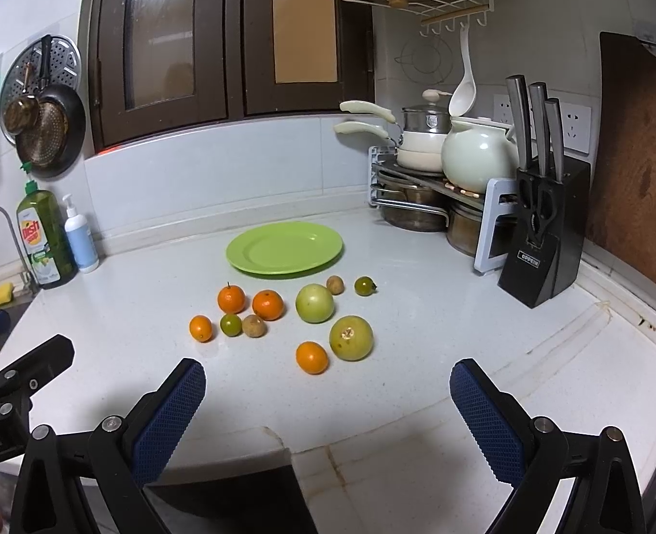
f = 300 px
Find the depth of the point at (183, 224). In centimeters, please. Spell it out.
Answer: Sixty-four centimetres.
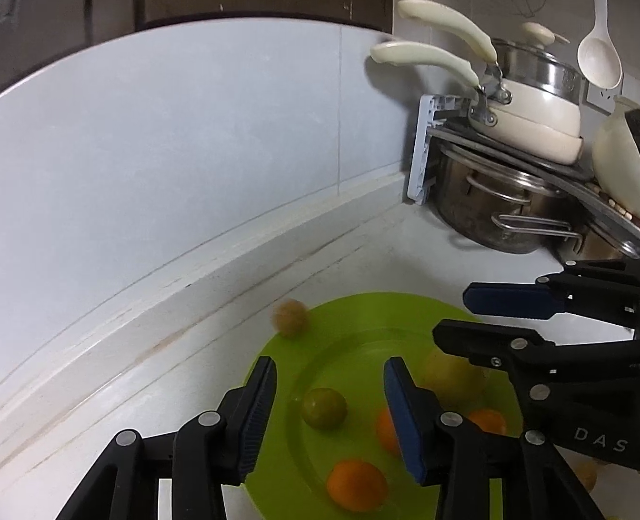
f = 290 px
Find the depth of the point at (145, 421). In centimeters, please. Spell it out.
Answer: Seventeen centimetres.
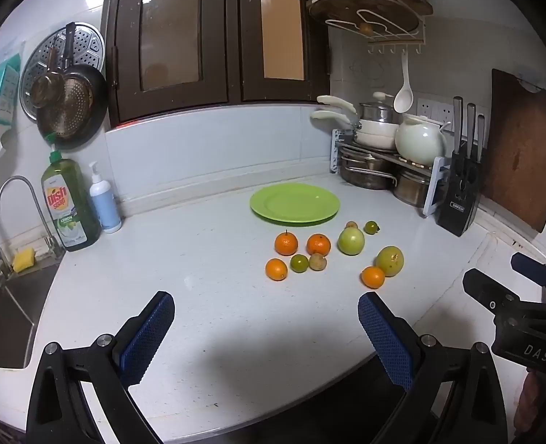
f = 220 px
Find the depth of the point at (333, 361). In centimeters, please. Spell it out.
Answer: Twenty-one centimetres.
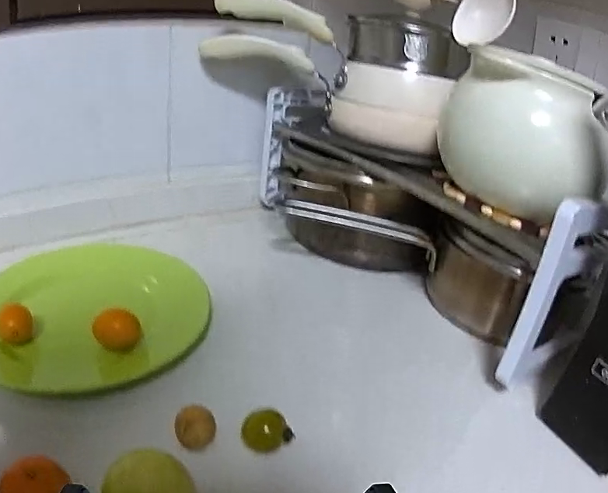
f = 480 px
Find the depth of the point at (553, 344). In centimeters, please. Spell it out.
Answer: Thirty-eight centimetres.
